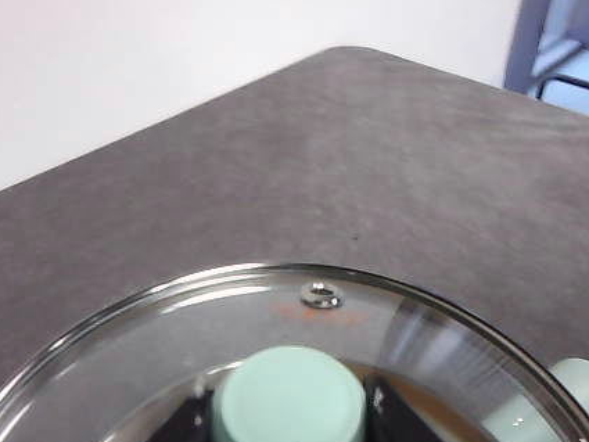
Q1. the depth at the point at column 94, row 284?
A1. roughly 48.9cm

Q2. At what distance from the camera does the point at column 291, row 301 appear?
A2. roughly 18.9cm

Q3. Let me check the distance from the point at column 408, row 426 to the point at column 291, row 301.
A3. roughly 9.4cm

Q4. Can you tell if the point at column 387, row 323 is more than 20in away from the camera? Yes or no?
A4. no

